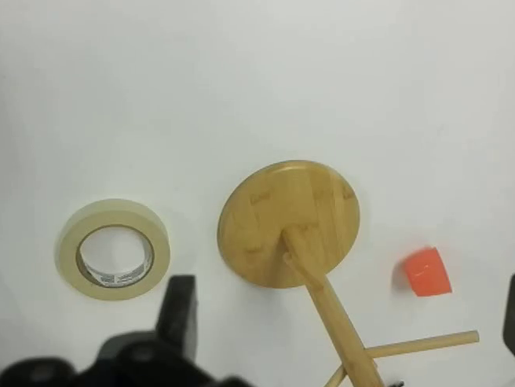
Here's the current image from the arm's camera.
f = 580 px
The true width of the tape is 4.7in.
